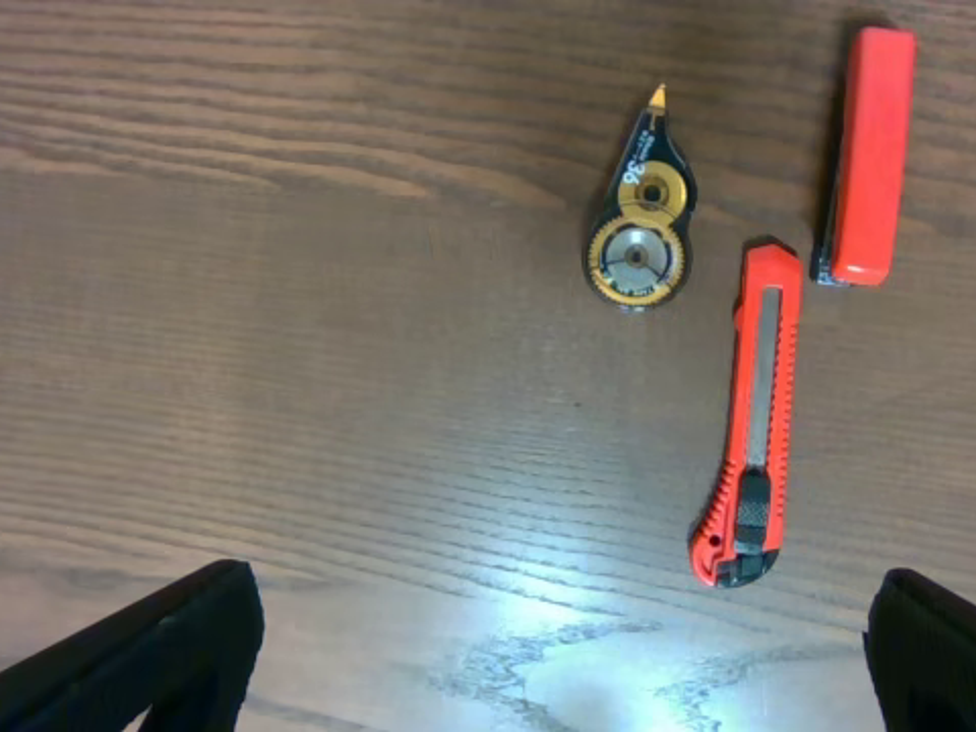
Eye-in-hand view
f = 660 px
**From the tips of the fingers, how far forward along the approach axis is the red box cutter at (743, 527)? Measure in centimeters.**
Something like 15.2 centimeters.

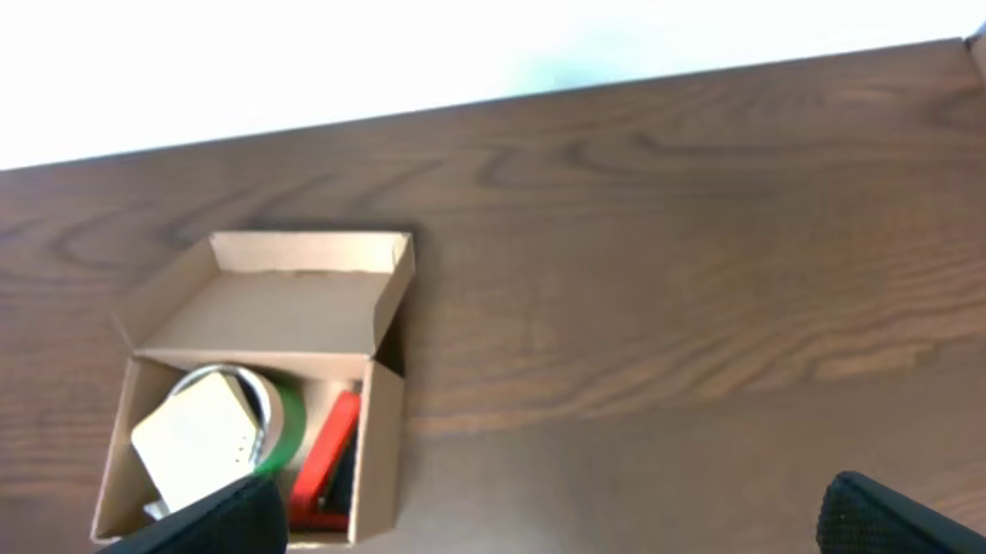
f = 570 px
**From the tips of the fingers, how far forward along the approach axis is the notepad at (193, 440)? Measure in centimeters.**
Something like 26.8 centimeters.

